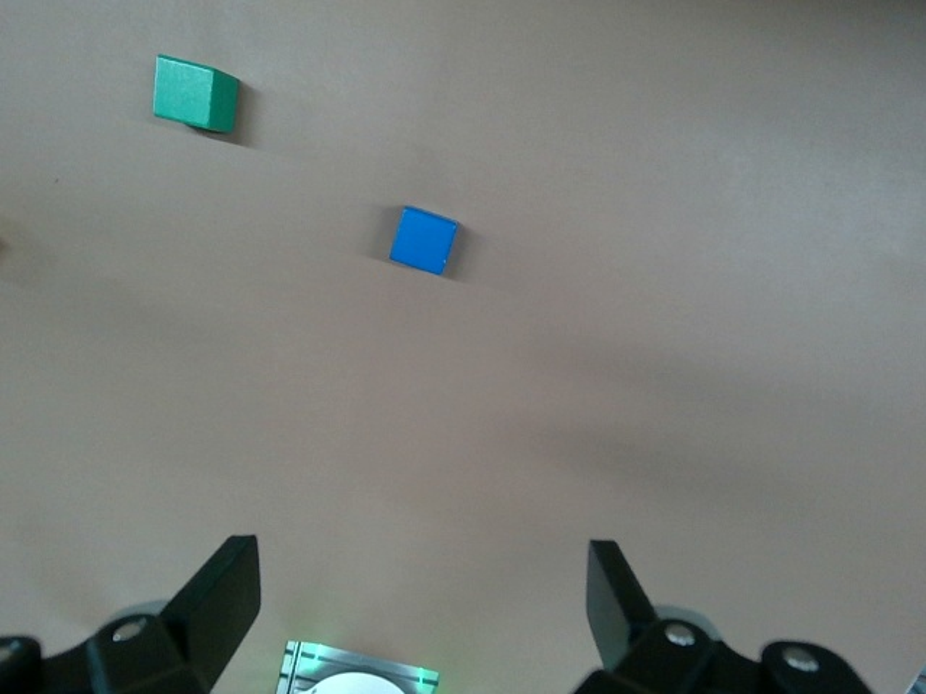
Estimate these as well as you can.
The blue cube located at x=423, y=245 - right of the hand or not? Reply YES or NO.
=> NO
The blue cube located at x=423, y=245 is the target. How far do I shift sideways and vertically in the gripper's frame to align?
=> 25mm to the left; 113mm up.
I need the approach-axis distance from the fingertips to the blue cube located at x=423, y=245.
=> 358mm.
